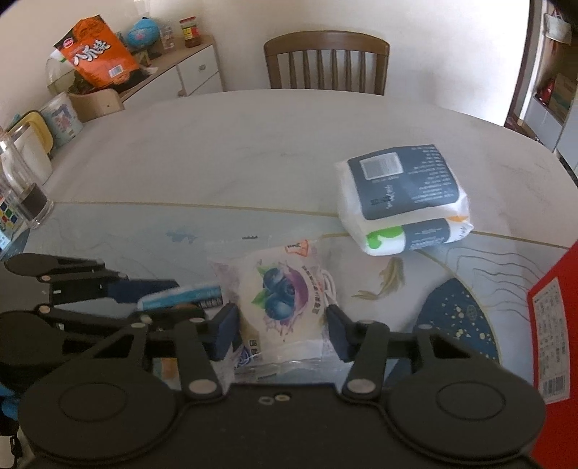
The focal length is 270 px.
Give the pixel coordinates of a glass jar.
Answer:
(21, 180)

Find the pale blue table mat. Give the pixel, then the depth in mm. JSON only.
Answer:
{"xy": [126, 241], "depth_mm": 255}

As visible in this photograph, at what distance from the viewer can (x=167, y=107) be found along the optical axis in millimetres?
464

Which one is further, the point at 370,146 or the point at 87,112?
the point at 87,112

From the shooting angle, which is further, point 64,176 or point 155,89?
point 155,89

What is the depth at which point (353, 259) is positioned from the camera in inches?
8.53

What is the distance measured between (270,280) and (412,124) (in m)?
0.343

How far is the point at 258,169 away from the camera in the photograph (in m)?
0.299

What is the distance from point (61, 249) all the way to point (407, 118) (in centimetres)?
53.0

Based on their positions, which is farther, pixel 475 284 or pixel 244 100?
pixel 244 100

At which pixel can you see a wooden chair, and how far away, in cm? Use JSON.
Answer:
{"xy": [327, 40], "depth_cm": 74.7}

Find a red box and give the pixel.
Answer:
[556,324]

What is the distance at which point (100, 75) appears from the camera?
18.94 inches

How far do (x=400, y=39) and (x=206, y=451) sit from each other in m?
1.153

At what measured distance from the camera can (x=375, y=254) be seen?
0.628ft

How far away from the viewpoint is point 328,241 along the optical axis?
0.230m

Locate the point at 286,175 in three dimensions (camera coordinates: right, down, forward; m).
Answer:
(0.004, -0.077, 0.286)

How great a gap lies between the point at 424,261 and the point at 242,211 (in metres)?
0.176

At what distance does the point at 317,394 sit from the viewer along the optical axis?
0.179 feet

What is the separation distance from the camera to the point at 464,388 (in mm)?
47

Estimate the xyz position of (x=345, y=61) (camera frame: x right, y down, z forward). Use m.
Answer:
(0.239, -0.703, 0.826)
